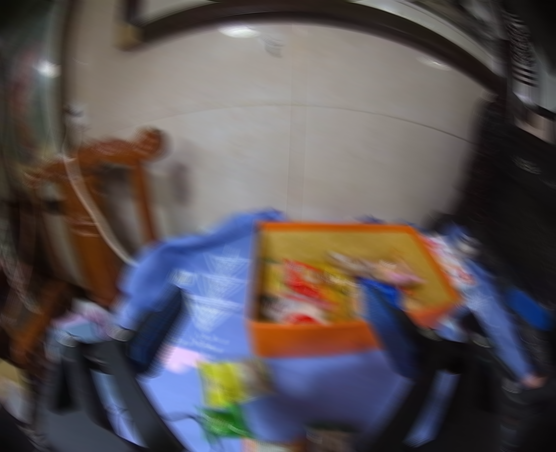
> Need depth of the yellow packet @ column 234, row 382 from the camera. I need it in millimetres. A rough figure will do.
239 mm.
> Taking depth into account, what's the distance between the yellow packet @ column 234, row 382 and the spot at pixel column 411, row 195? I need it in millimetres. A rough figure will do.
590 mm.
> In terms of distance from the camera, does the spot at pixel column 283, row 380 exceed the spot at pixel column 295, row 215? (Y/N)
N.
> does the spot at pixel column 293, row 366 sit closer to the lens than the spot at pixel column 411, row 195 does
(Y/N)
Y.
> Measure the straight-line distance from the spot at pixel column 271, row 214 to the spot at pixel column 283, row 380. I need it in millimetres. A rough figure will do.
372 mm.
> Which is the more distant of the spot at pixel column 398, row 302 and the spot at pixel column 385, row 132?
The spot at pixel column 385, row 132.
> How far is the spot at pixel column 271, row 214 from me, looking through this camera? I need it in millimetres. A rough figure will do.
525 mm.
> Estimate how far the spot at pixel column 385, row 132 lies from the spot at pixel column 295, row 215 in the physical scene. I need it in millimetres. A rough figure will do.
312 mm.
